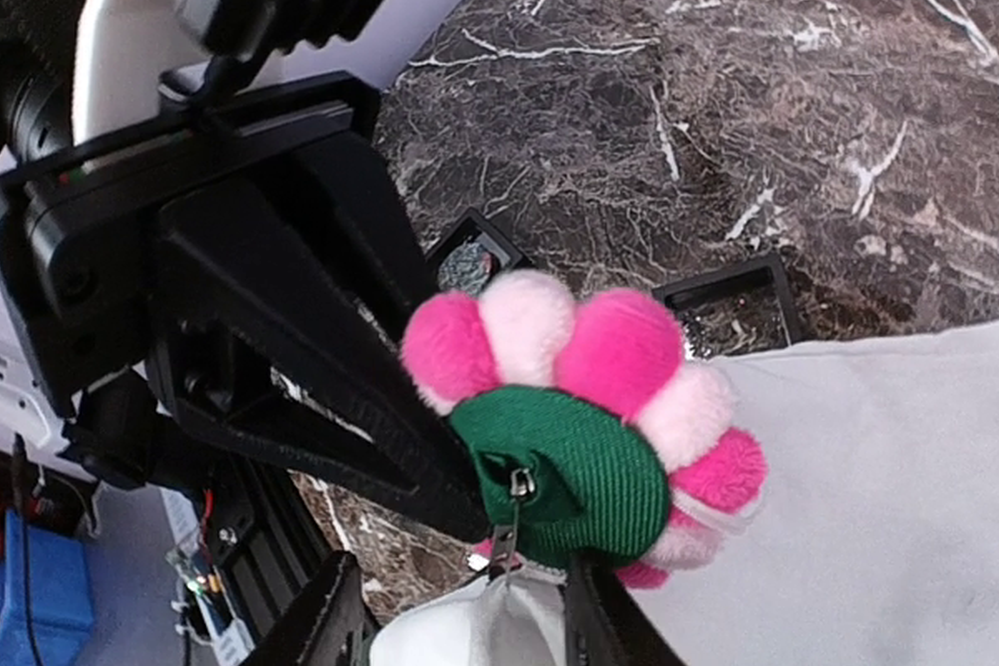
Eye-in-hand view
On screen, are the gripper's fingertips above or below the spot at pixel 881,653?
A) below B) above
B
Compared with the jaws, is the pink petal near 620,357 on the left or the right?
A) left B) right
B
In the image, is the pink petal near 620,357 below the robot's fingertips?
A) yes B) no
B
